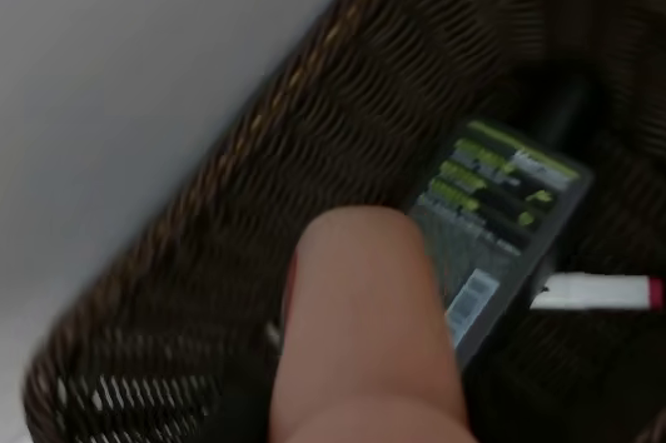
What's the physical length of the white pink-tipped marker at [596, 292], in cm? 4.8 cm
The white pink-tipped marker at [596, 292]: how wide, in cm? 1.5 cm
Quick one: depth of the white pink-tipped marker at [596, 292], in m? 0.316 m
